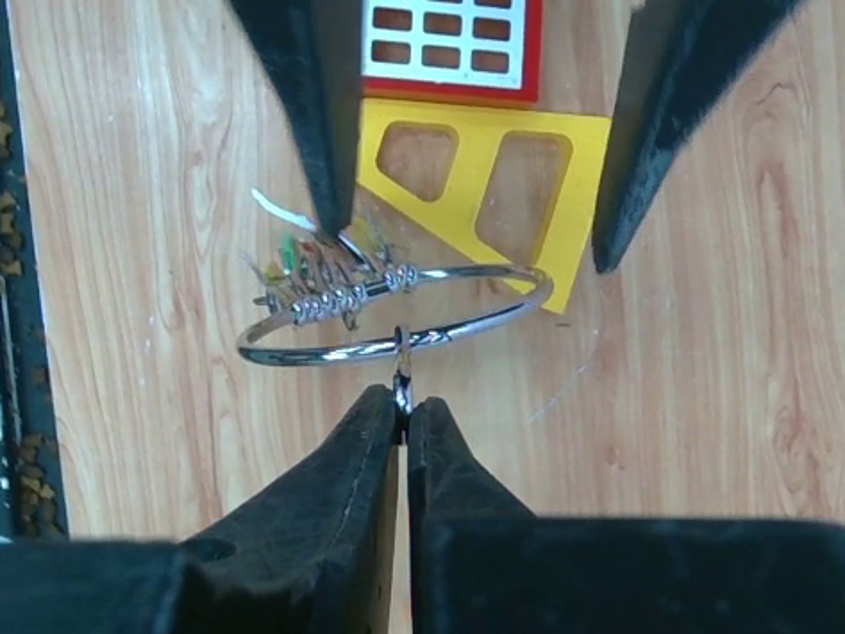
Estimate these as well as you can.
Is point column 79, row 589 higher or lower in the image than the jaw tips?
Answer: lower
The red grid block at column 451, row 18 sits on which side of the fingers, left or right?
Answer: right
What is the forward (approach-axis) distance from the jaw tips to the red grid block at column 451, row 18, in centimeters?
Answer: 22.9
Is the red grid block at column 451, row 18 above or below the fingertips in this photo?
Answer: above
